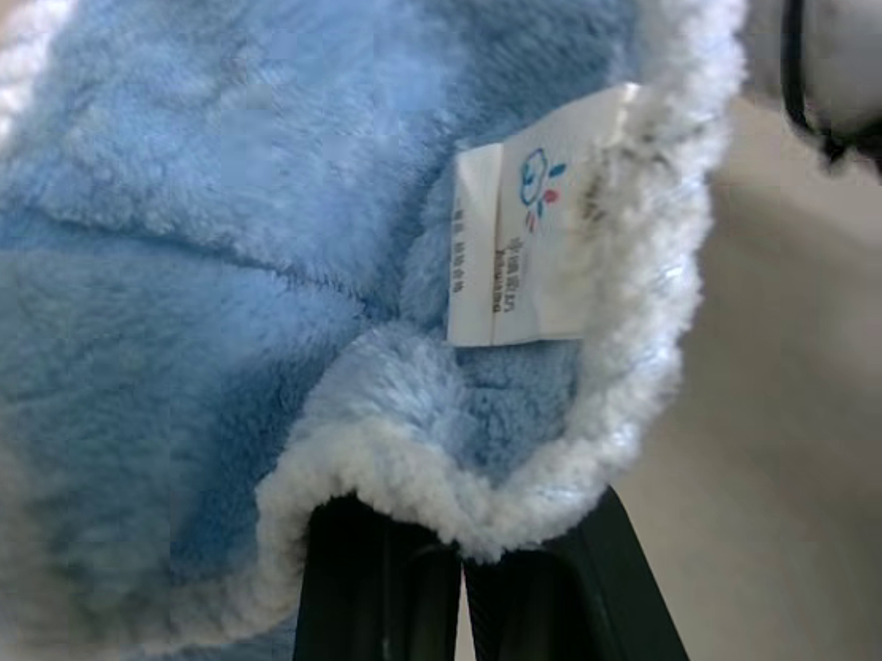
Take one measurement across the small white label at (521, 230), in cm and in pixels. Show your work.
Real span ~ 2.9 cm
Opposite edges: (496, 345), (549, 112)
Apparent span = sqrt((549 - 496)**2 + (345 - 112)**2) = 239 px
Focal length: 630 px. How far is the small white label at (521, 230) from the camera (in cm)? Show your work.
Depth = focal length * real span / apparent span = 630 * 2.9 / 239 = 7.6 cm
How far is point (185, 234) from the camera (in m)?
0.10
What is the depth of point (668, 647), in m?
0.06
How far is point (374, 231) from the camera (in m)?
0.10
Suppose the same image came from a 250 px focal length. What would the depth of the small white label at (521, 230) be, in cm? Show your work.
Depth = focal length * real span / apparent span = 250 * 2.9 / 239 = 3.0 cm
